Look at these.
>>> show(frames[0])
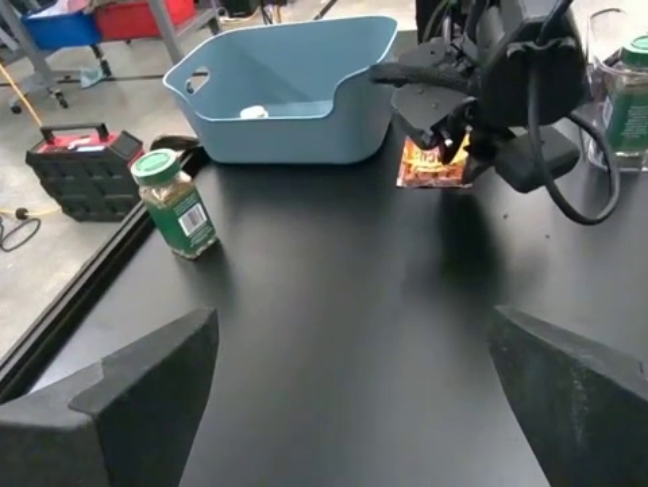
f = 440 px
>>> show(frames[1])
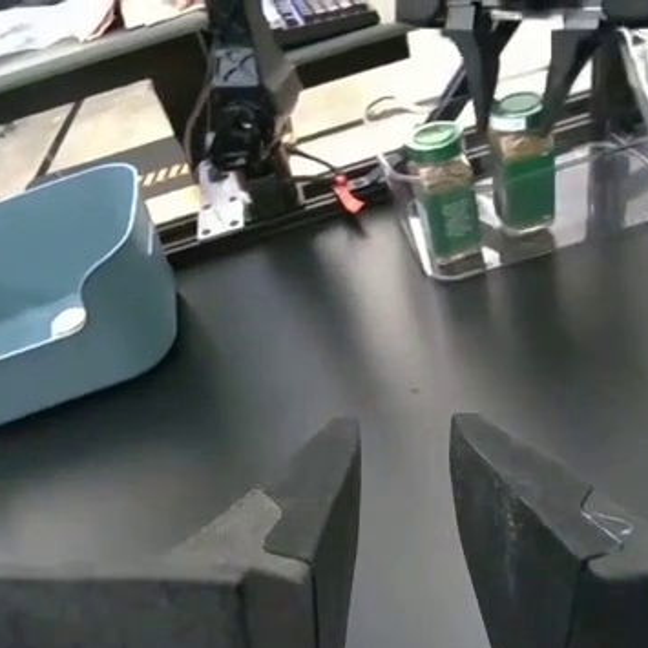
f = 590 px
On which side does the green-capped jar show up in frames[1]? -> Right.
